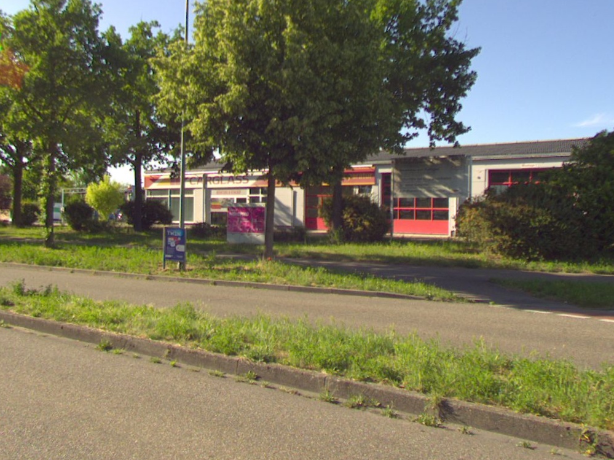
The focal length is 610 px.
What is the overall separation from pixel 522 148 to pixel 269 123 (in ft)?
85.9

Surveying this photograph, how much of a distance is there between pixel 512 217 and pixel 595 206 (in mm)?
2575

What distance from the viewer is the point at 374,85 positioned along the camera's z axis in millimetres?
14529

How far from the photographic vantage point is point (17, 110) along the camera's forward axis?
766 inches

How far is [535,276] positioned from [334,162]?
6684 millimetres

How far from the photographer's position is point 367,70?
14.7 metres

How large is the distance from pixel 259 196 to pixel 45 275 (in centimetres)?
3232

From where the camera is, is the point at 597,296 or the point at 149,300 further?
the point at 597,296

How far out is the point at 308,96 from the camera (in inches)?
549

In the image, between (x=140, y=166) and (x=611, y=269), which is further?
(x=140, y=166)

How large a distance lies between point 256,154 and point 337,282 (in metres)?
3.54

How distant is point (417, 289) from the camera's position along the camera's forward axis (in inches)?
555

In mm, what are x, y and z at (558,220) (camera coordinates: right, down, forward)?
(7528, -303, 19441)

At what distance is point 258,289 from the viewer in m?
14.2

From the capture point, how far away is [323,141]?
46.1 ft

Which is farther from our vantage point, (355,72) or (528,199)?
(528,199)

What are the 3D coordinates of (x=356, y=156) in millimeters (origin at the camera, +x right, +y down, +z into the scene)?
(1245, -1825, 15897)

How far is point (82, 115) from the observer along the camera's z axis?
24.3m

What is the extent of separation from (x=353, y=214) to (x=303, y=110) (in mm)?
10536

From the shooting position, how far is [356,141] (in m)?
15.8

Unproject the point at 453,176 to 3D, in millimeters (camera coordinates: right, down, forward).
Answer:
(5526, -1991, 23957)

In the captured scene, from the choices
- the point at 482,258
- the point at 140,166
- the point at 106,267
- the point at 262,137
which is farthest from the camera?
the point at 140,166

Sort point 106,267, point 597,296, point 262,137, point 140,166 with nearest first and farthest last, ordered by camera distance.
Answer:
point 597,296 → point 262,137 → point 106,267 → point 140,166
